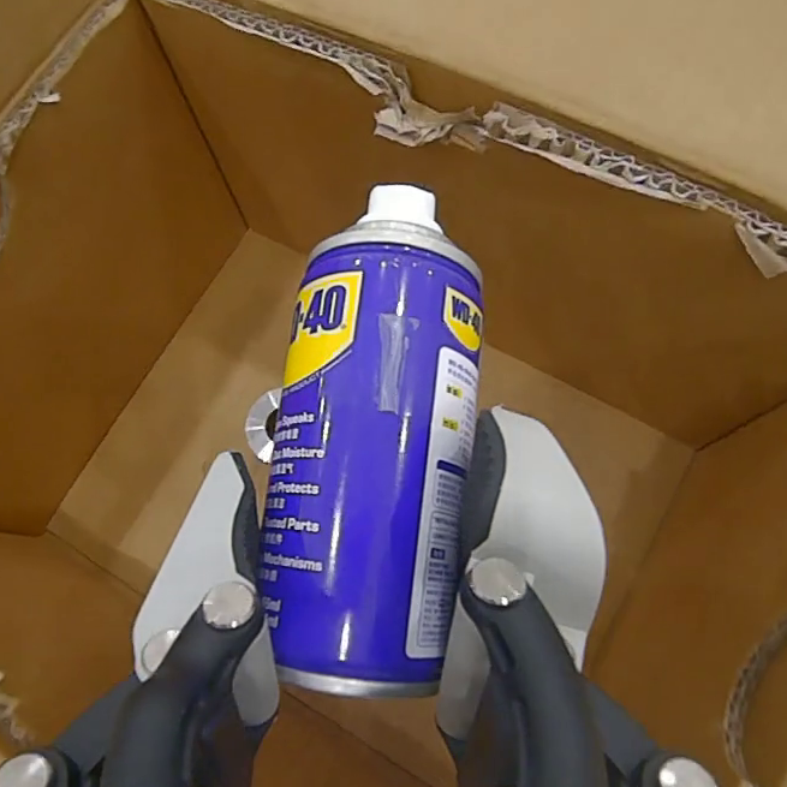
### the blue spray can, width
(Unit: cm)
roughly 3.9 centimetres

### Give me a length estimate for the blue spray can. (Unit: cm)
roughly 10.3 centimetres

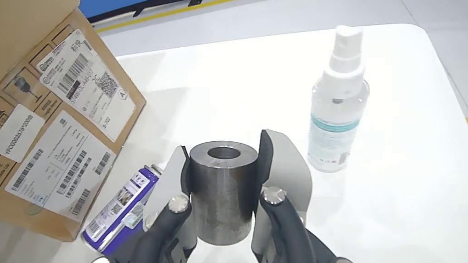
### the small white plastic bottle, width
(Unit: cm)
roughly 3.9 centimetres

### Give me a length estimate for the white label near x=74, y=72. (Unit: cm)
roughly 13.0 centimetres

